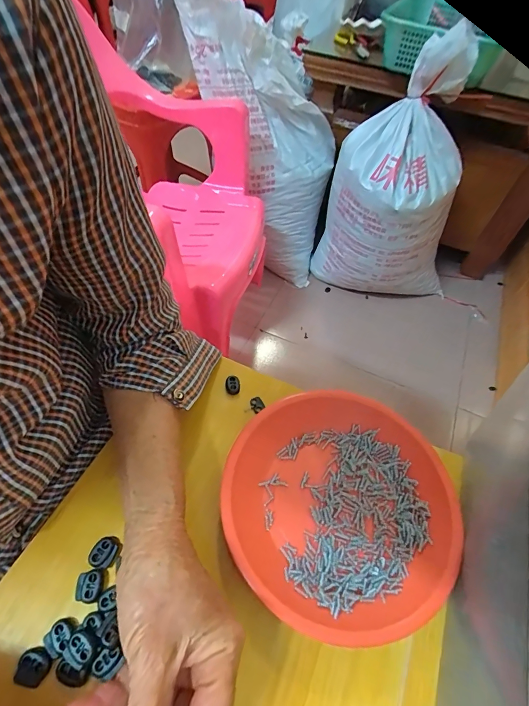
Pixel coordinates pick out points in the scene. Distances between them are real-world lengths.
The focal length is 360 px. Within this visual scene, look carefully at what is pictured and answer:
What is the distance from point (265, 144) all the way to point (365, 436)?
813 millimetres

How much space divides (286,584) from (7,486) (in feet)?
0.71

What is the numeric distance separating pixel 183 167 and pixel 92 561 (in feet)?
4.26

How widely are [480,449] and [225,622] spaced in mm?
269

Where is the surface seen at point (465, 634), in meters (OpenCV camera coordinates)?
(0.141, 0.198, 0.253)

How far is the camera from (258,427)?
34.4 cm

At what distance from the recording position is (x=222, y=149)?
85.7 centimetres

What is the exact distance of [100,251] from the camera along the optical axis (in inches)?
9.44

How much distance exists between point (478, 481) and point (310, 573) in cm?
16.9

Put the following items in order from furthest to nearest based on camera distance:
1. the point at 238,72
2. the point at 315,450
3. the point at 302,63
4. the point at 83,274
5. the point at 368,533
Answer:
the point at 302,63 > the point at 238,72 > the point at 315,450 > the point at 368,533 > the point at 83,274

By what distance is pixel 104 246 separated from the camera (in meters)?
0.24

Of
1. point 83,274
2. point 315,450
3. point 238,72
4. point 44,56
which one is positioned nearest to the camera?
point 44,56

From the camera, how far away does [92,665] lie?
245 mm

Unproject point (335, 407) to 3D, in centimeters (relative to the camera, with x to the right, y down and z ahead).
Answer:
(7.0, 5.4, 35.9)

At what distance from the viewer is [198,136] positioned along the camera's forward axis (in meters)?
1.04

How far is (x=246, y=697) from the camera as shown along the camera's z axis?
0.826 feet

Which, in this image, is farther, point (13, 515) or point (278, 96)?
point (278, 96)

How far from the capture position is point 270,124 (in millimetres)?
877

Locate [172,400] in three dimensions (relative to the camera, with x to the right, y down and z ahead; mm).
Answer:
(-79, 41, 311)

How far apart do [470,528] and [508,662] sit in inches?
3.46

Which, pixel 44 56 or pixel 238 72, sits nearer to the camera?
pixel 44 56

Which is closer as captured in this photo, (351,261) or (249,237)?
(249,237)

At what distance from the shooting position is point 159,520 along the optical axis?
238 mm
